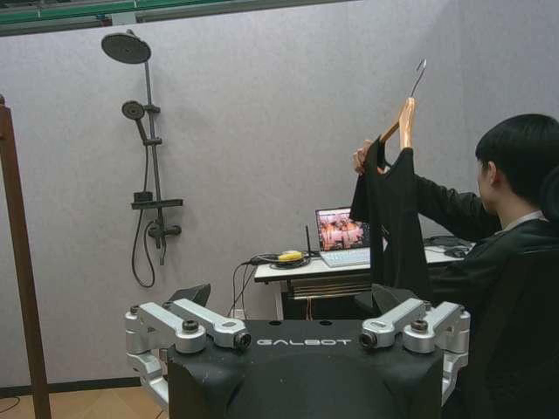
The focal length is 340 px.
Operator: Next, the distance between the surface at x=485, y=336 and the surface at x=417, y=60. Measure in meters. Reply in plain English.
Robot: Best guess: 1.6 m.
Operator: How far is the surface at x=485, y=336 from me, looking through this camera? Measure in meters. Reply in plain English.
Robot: I'd estimate 0.8 m.
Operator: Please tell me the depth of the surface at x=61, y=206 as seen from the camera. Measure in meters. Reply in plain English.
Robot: It's about 2.1 m away.
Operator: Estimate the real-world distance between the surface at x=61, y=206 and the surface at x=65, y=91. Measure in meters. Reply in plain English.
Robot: 0.7 m or so.
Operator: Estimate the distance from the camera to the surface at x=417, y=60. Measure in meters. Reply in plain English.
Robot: 1.9 m or so.
